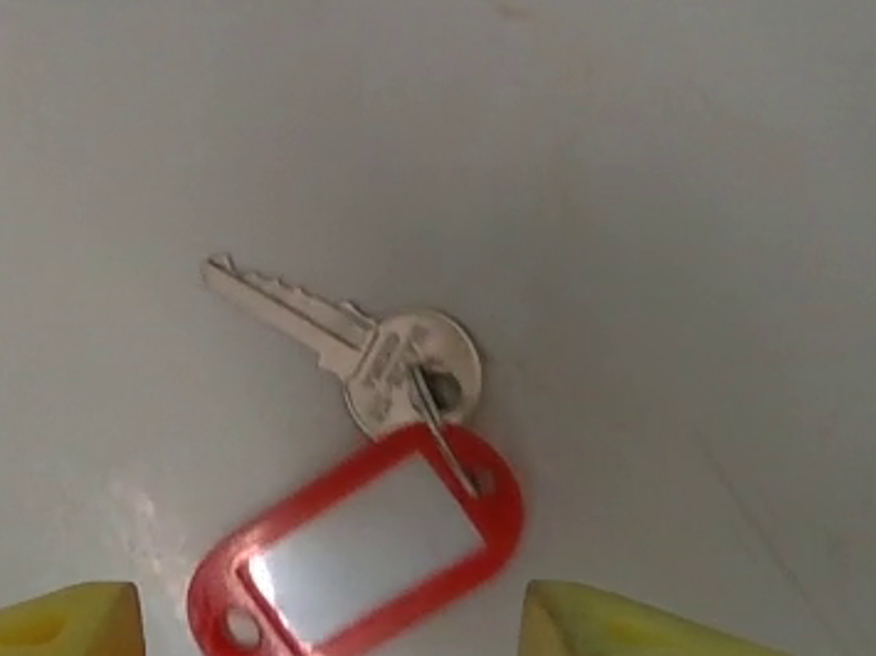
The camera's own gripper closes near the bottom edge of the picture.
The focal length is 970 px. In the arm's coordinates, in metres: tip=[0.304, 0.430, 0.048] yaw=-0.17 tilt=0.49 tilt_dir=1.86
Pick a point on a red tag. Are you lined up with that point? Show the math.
Red tag: at (361, 543)
Going straight down, the gripper lands at: (385, 541)
Offset right in the picture ≈ -0.003 m
Offset up in the picture ≈ -0.001 m
Picture right, in the arm's axes = (cos(yaw), sin(yaw)) = (cos(-0.17), sin(-0.17)) = (0.986, -0.169)
Picture up, in the arm's axes = (-sin(yaw), cos(yaw)) = (0.169, 0.986)
Move = offset right × picture right + offset up × picture up = -0.003 × (0.986, -0.169) + (-0.001) × (0.169, 0.986) = (-0.003, 0.000) m
Goal = tip + move = (0.304, 0.430) + (-0.003, 0.000) = (0.301, 0.430) m
Distance to move = √((-0.003)² + 0.000²) = 0.003 m
Lined up (within 0.02 m)? 0.003 < 0.02, so yes
